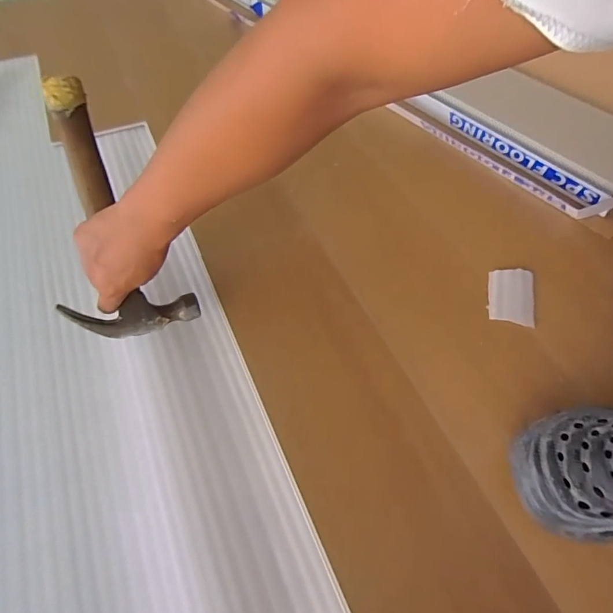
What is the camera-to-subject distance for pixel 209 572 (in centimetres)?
39.3

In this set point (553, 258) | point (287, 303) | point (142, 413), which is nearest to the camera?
point (142, 413)

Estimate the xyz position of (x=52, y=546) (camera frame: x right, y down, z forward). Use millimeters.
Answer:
(-259, 245, 420)

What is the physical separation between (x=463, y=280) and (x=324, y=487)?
410mm

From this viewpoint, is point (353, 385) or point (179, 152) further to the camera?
point (353, 385)

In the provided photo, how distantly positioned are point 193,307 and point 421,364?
354mm

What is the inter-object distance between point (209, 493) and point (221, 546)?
5.1cm

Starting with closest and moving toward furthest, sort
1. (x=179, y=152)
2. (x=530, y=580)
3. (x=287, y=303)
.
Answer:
(x=179, y=152)
(x=530, y=580)
(x=287, y=303)

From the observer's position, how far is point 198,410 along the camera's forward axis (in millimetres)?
485

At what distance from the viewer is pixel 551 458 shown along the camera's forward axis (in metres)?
0.40

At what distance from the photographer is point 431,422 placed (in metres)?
0.49

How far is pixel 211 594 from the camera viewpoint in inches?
15.04

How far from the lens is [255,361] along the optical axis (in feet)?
1.73

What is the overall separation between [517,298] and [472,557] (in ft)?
1.10

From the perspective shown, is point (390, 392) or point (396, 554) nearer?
point (396, 554)

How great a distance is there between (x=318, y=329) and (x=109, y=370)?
0.26 m

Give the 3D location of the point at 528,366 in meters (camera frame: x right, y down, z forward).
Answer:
(0.334, 0.090, 0.618)

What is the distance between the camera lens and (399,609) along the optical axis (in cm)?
34.8

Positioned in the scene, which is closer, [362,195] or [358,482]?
[358,482]

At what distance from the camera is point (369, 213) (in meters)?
0.69

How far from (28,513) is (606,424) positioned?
1.971ft

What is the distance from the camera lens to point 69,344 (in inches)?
20.20

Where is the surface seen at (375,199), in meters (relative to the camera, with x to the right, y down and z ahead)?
(0.115, -0.179, 0.688)
